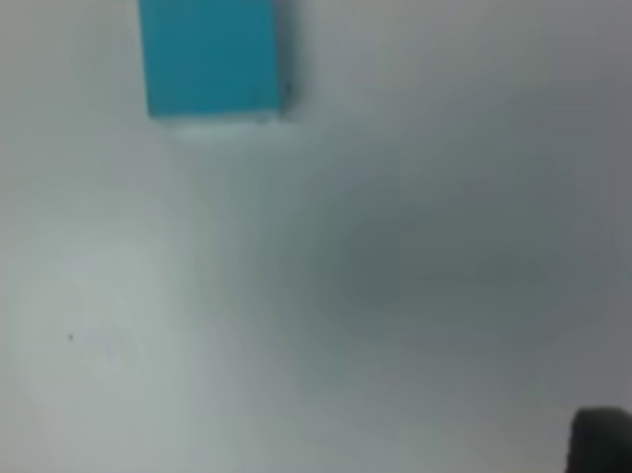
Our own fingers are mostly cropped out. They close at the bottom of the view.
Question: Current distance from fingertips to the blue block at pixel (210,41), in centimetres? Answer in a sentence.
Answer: Measured at the fingertips, my distance to the blue block at pixel (210,41) is 18.4 cm.

